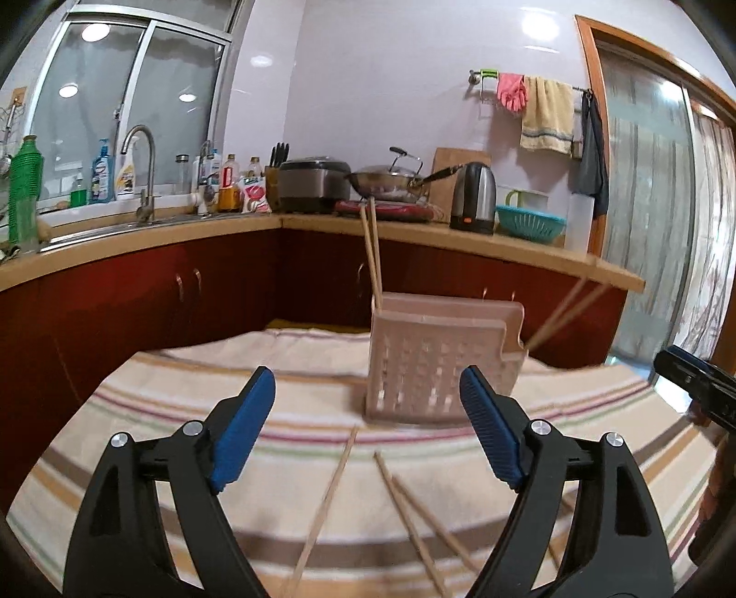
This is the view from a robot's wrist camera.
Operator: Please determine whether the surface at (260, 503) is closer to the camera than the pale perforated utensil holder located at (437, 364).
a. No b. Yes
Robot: b.
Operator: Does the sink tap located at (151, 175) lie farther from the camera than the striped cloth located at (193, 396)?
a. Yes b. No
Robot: a.
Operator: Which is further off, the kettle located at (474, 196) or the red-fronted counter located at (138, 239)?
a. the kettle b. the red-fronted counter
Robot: a.
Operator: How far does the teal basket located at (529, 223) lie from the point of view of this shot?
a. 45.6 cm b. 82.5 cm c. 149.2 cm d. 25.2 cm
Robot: b.
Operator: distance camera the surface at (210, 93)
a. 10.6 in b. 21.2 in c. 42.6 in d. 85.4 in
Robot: c.
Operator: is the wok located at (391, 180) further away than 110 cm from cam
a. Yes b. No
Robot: b.
